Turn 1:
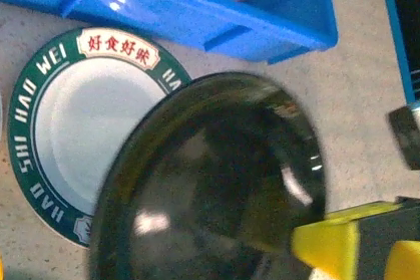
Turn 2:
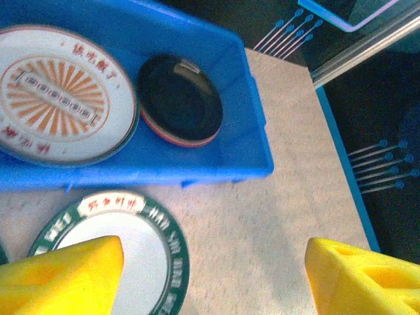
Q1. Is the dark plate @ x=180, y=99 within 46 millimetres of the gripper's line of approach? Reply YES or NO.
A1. NO.

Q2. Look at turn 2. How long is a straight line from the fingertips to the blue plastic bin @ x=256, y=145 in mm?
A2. About 297 millimetres.

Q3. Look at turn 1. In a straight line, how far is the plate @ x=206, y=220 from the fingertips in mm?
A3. About 115 millimetres.

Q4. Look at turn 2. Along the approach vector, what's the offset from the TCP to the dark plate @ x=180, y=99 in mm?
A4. About 331 millimetres.

